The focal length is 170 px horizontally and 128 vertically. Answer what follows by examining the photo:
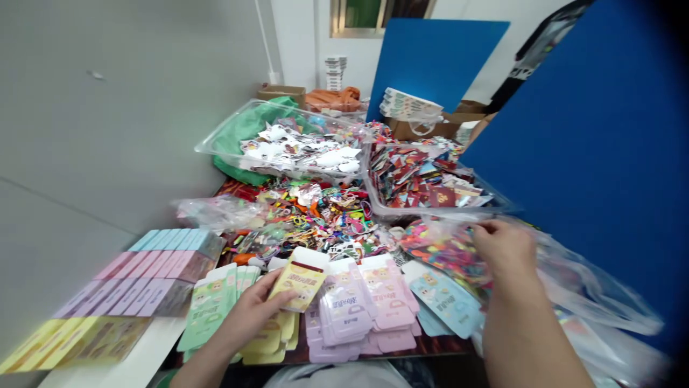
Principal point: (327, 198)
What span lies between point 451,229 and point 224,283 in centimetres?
48.8

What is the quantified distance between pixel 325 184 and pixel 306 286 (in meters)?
0.372

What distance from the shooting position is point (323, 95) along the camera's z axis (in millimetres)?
1444

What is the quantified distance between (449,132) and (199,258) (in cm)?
136.0

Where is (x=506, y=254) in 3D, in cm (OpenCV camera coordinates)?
(25.4, 10.6, 24.0)

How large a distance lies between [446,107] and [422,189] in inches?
39.75

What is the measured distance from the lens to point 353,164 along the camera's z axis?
50.3 centimetres

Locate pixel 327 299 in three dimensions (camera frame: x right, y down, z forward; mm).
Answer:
(-3, 249, 313)

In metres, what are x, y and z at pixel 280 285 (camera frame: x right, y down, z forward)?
(-0.077, 0.182, 0.266)

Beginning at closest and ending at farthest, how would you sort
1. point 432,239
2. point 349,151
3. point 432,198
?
point 432,239 < point 432,198 < point 349,151

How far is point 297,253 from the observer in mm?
284

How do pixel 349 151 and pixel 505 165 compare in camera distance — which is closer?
pixel 349 151

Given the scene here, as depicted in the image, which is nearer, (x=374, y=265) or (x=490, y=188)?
(x=374, y=265)

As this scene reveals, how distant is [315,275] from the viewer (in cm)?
26.9

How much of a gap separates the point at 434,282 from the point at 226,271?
0.431 m

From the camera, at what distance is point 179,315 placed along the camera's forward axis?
0.319 metres

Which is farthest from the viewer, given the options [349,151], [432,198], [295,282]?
[349,151]

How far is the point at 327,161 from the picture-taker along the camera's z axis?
1.655 feet

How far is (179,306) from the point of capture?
308 mm

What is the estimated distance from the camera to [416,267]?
14.36 inches

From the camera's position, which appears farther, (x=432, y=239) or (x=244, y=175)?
(x=244, y=175)

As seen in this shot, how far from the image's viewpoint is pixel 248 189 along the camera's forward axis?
0.636 metres

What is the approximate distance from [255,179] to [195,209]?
9.53 inches
